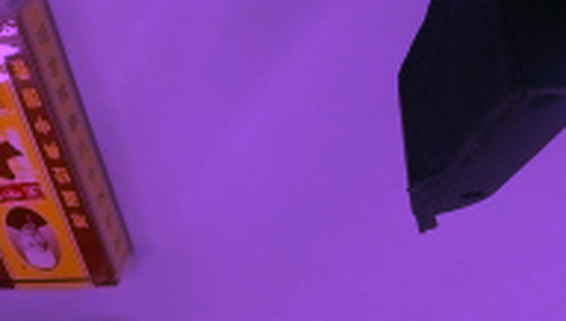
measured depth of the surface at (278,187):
254 millimetres
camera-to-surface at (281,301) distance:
288 millimetres
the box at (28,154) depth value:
230 millimetres
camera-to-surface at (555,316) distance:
275 millimetres
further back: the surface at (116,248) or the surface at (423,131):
the surface at (116,248)
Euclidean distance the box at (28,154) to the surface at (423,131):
177 millimetres
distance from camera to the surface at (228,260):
278 millimetres
